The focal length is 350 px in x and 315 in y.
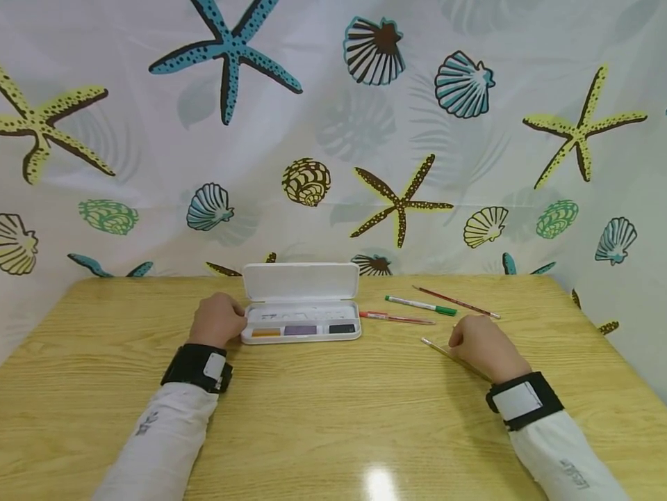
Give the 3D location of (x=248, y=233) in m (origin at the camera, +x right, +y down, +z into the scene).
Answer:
(-0.157, -0.036, 0.667)

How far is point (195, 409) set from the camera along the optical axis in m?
0.420

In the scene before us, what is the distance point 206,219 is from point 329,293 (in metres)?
0.255

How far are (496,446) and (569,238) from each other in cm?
47.9

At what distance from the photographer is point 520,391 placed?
15.30 inches

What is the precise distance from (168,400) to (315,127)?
17.48 inches

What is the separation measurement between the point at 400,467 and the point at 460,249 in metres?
0.448

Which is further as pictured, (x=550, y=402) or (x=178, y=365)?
(x=178, y=365)

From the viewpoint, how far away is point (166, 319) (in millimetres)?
642

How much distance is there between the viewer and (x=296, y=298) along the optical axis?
651 millimetres

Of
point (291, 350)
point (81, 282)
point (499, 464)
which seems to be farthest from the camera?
point (81, 282)

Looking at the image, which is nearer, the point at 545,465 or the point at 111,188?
the point at 545,465

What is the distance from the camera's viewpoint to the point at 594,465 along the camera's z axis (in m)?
0.344

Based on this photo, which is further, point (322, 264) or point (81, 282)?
point (81, 282)

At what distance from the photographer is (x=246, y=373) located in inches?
21.47

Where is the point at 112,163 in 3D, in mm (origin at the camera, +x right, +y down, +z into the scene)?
(-335, -147, 569)

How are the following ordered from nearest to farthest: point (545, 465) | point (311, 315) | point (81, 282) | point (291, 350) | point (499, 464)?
point (545, 465) → point (499, 464) → point (291, 350) → point (311, 315) → point (81, 282)

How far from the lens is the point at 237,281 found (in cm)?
73.7

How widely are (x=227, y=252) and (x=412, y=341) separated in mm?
394

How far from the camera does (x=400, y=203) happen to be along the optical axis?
0.631 meters

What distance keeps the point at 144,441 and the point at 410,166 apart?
539 millimetres

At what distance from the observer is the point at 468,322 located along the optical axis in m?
0.499

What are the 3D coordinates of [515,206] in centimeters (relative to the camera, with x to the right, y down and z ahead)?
(35.5, -9.6, 64.6)
